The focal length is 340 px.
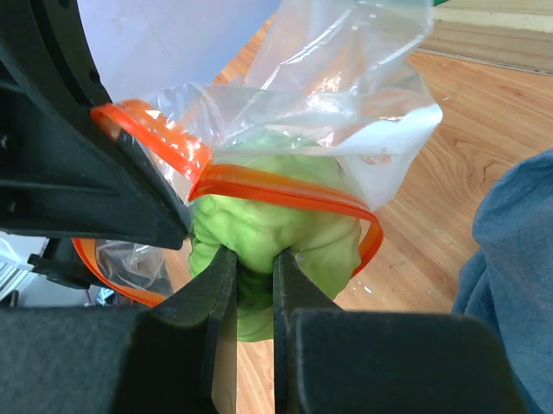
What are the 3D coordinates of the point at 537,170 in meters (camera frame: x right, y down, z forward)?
(0.154, -0.020, 0.194)

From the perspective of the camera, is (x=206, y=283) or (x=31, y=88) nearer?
(x=206, y=283)

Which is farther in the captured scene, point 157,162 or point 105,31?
point 105,31

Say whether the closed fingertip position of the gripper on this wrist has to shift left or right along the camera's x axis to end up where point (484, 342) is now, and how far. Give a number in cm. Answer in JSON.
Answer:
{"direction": "right", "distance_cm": 2.6}

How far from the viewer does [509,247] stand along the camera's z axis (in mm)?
171

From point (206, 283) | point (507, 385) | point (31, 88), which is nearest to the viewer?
point (507, 385)

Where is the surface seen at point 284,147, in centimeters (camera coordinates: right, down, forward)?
(0.4, -2.4, 14.0)

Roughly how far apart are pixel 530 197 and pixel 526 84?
18.5 centimetres

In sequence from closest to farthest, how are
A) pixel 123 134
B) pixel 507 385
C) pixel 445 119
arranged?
pixel 507 385 < pixel 123 134 < pixel 445 119

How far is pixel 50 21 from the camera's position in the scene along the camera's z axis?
0.412 ft

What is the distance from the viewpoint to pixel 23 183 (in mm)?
137

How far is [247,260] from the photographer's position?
0.123m

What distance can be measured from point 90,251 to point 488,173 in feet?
1.050

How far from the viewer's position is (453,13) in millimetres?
332

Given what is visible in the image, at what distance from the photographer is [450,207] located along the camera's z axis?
0.308 m

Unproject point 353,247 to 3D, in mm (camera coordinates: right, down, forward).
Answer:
(37, 20, 155)

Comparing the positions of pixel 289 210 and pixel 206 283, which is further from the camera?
pixel 289 210

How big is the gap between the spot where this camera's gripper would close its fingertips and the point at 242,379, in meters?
0.264

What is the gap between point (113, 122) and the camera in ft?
0.452

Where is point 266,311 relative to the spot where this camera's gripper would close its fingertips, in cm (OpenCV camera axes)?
(0.3, 2.3, -1.4)

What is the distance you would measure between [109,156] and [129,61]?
58.5cm

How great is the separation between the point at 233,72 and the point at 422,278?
1.660 ft

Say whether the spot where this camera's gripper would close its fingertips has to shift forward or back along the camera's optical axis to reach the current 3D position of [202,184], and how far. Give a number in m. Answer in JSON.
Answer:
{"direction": "back", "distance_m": 0.028}

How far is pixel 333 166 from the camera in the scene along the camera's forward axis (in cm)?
14.9

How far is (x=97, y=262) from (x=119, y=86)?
571mm

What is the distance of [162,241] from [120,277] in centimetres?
5.2

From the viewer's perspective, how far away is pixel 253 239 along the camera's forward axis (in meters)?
0.120
